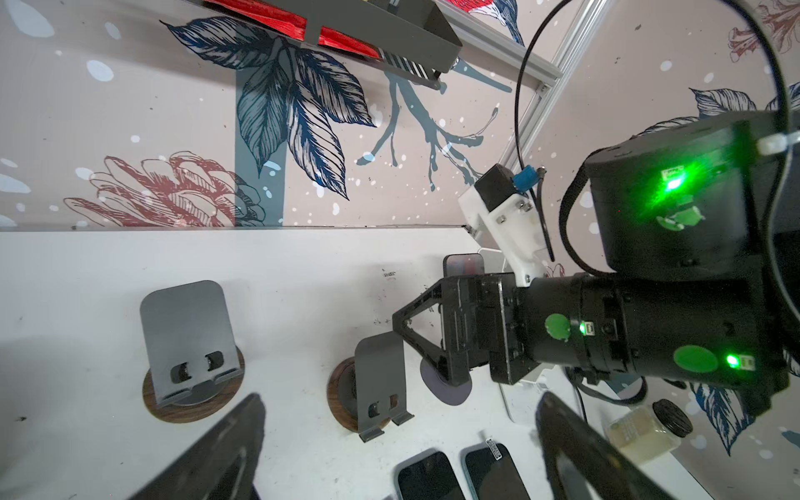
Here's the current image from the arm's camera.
Q1. From the wrist cam's point of view, where is the phone at 426,480 relative to the gripper's aim, horizontally and vertically, in centimetres?
A1. Right: 3.3 centimeters and down: 27.2 centimeters

Q2. From the fingertips, how far forward (along the gripper axis) is the phone at 426,480, in centimetres?
A2. Roughly 10.7 centimeters

